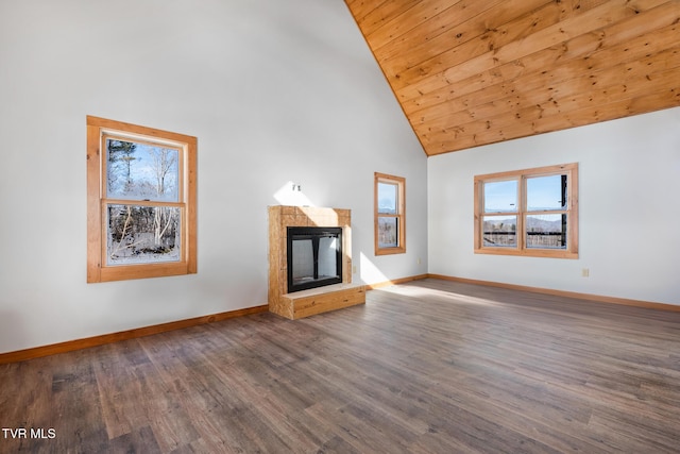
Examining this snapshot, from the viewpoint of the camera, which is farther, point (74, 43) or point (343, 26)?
point (343, 26)

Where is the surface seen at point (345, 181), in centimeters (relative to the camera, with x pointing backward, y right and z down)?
(-513, 9, -74)

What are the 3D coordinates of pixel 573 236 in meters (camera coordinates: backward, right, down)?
(-4.85, 3.58, 0.15)

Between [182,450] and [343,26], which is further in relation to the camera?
[343,26]

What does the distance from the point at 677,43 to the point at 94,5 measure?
6009 mm

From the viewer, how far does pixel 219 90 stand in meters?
3.71

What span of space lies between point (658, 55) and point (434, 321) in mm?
4006

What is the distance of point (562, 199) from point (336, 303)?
3995 mm

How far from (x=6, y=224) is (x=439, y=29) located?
5.29 metres

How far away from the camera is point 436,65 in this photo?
16.1ft

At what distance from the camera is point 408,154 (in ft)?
20.6

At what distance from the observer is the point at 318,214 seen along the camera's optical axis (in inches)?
172

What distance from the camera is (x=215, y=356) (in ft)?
8.71

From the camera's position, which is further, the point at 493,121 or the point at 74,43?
the point at 493,121

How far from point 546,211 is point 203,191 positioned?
5210 millimetres

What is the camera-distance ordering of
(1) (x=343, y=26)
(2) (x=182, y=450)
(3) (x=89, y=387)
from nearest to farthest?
1. (2) (x=182, y=450)
2. (3) (x=89, y=387)
3. (1) (x=343, y=26)

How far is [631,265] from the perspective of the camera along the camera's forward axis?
4379 millimetres

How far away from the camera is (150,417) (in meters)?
1.80

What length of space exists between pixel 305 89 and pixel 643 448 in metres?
4.70

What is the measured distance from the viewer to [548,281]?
509 centimetres

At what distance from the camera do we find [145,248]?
3.31 meters

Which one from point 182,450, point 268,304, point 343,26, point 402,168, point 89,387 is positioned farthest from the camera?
point 402,168

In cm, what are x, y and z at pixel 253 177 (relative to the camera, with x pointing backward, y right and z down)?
(-398, -109, -63)
